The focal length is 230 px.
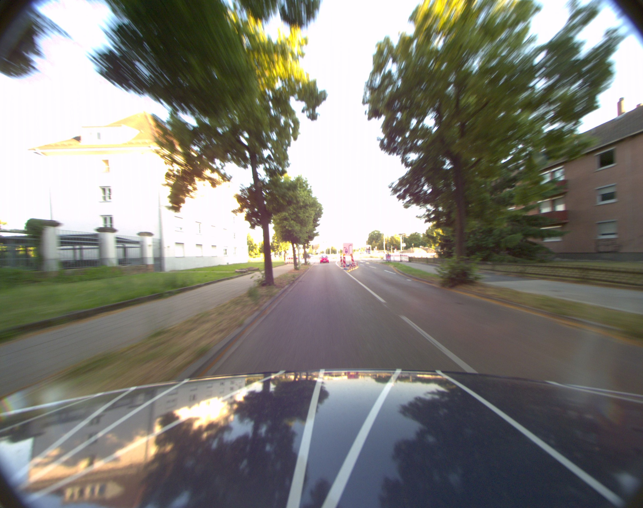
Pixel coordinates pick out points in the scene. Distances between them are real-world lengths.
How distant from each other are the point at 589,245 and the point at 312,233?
26005 mm

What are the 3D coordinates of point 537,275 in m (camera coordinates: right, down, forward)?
(10.95, 0.95, 11.48)

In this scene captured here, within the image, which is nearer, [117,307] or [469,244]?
[117,307]

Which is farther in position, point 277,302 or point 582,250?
point 582,250

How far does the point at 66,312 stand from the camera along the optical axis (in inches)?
244

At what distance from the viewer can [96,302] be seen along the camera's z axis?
7586 millimetres

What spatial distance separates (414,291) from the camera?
956cm

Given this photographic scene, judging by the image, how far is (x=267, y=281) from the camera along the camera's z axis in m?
10.2

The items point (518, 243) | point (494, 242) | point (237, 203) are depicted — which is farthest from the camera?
point (494, 242)

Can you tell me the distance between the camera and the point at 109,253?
15.7 meters

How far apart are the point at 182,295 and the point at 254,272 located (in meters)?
11.9

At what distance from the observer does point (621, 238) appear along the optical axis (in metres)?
16.9

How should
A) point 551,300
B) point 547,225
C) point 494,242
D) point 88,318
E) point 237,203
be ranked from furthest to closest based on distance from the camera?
point 547,225 → point 494,242 → point 237,203 → point 551,300 → point 88,318

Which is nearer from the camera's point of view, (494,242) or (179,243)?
(494,242)

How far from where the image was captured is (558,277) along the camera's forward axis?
931 cm

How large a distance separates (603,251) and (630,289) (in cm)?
1667

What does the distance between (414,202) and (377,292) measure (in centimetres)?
427

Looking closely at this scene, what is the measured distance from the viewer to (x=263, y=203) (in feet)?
34.2

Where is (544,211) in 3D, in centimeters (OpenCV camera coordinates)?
(2399, -486, 2448)

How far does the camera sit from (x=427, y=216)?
11.1 m

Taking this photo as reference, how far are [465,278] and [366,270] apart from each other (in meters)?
11.4

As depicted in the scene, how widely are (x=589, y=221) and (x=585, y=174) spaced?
403 centimetres

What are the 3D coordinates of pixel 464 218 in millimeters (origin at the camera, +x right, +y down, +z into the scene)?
(5780, -1556, 9220)
